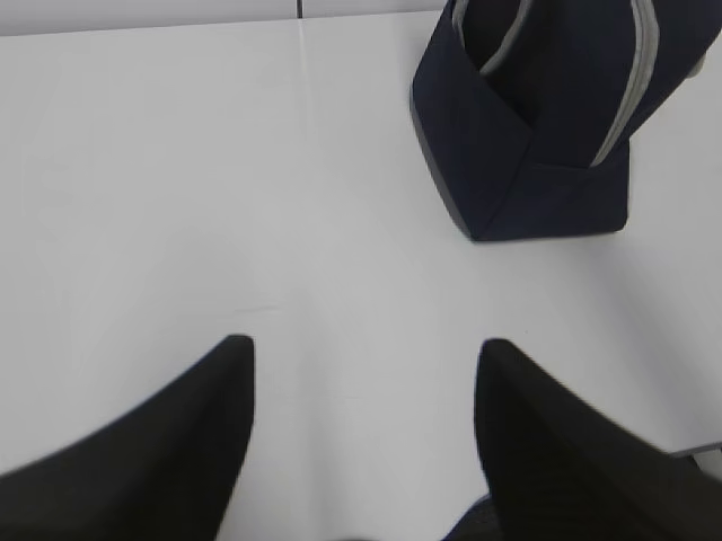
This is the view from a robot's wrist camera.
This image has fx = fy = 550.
(1) Give the two-axis move, ignoring depth, that centers the gripper on the zipper at (627, 106).
A) left 17.0 centimeters and up 3.0 centimeters
B) right 17.0 centimeters and down 3.0 centimeters
C) right 17.0 centimeters and up 3.0 centimeters
D) left 17.0 centimeters and down 3.0 centimeters
Solution: C
(2) What's the depth to the zipper at (627, 106)?
A) 22.5 centimeters
B) 59.6 centimeters
C) 97.1 centimeters
D) 36.6 centimeters
Solution: D
